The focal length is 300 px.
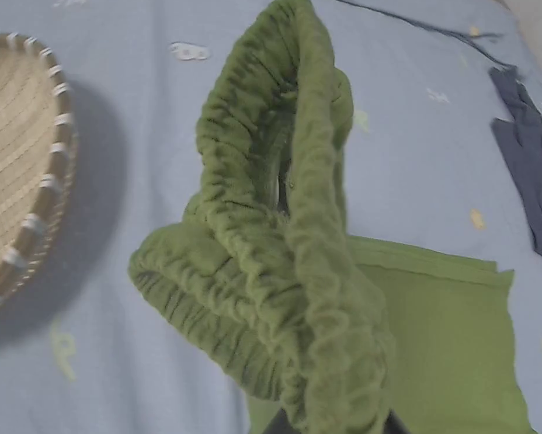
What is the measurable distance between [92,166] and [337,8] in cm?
50.1

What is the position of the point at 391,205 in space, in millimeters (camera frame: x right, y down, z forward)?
(144, -15, 345)

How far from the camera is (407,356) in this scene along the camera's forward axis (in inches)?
10.07

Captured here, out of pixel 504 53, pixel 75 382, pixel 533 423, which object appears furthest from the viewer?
pixel 504 53

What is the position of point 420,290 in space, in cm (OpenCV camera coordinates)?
(15.9, 7.7, 29.0)

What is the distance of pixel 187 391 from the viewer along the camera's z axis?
0.22 meters

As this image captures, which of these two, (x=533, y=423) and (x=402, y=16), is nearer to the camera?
(x=533, y=423)

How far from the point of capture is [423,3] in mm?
556

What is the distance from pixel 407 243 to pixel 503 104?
20.75 inches

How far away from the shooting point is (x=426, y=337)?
270mm

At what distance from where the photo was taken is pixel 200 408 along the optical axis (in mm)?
219

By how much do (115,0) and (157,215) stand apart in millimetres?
358

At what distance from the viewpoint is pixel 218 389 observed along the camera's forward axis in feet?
0.75

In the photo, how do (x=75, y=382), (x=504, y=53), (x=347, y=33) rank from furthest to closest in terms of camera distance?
(x=504, y=53)
(x=347, y=33)
(x=75, y=382)

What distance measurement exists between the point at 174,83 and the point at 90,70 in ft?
0.35

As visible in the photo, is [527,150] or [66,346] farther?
[527,150]

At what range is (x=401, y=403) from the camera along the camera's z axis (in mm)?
231

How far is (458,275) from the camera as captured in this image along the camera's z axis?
0.31 m

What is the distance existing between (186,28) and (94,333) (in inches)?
15.08

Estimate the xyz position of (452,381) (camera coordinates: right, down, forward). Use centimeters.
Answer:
(19.1, 17.8, 25.7)

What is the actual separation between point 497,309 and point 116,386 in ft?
1.42

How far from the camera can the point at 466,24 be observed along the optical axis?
0.59 meters

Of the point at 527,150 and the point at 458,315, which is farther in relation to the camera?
the point at 527,150
